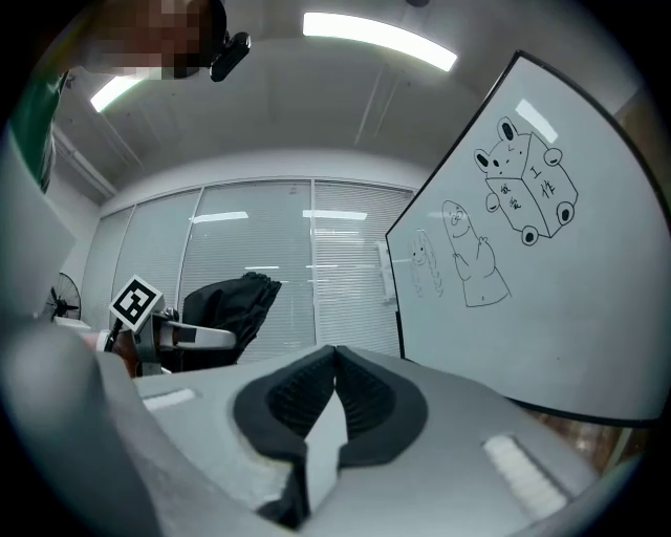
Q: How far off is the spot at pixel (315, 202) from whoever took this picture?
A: Around 1364 millimeters
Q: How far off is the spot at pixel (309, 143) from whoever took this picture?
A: Around 1628 millimeters
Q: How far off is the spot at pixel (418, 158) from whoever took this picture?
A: Around 1929 millimeters
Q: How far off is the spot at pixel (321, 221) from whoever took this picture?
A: Around 1315 millimeters
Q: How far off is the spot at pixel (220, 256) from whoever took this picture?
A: Around 1084 millimeters
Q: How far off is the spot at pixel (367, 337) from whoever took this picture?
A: Around 1095 millimeters
